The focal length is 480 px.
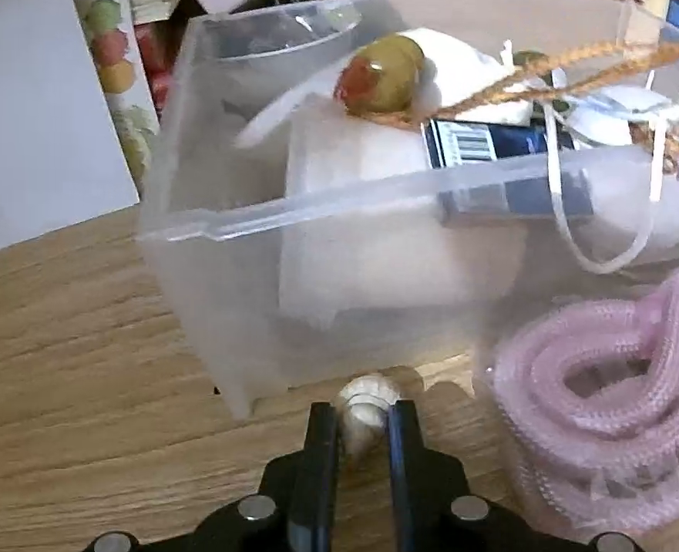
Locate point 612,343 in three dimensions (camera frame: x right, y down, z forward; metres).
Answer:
(0.079, 0.019, 0.120)

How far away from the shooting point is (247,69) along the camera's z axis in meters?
0.22

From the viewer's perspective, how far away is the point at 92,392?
0.506 ft

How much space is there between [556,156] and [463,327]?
65 mm

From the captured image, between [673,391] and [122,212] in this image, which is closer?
[673,391]

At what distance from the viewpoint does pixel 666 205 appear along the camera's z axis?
0.12 meters

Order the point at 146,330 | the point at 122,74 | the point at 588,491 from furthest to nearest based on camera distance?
the point at 122,74, the point at 146,330, the point at 588,491

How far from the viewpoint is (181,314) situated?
0.10 m

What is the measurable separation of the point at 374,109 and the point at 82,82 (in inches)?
5.66

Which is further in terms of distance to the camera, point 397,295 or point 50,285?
point 50,285

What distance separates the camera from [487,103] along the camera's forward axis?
115 mm

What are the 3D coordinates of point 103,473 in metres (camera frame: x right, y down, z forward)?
(-0.079, 0.064, 0.132)

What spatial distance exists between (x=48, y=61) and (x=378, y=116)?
0.15 metres

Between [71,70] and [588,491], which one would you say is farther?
[71,70]

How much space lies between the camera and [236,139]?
15.2 cm

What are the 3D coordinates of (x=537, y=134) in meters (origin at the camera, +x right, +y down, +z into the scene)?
(0.054, -0.039, 0.117)

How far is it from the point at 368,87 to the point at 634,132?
7.2 centimetres

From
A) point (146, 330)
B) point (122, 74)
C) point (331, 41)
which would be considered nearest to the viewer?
point (146, 330)

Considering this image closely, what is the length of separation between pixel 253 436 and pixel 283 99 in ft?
0.35

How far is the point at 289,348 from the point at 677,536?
0.13m

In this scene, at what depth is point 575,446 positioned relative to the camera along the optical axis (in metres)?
0.10

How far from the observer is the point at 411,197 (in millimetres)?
94

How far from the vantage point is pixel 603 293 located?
0.15m
